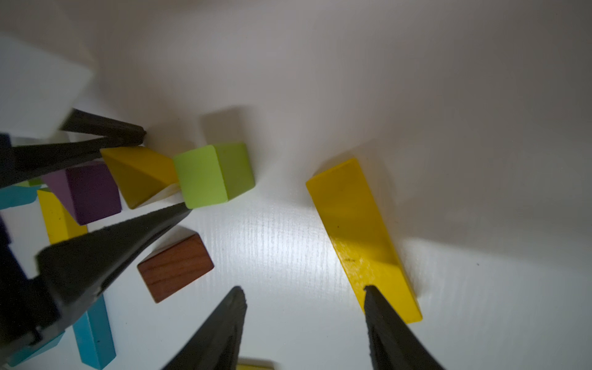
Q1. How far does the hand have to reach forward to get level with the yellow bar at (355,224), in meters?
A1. 0.027 m from the fingertips.

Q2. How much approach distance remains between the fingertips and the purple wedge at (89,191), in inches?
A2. Approx. 2.8 in.

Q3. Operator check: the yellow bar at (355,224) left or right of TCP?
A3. Right, I think.

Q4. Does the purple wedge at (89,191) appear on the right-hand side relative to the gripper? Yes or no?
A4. no

